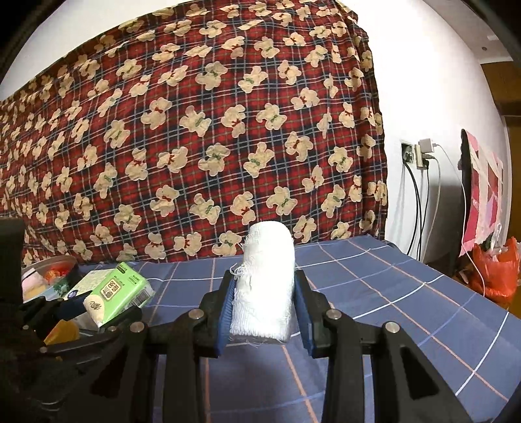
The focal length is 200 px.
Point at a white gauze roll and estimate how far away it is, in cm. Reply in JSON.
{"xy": [263, 306], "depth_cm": 9.5}
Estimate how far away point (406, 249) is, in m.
0.63
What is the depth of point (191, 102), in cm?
37.7
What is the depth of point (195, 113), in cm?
39.3
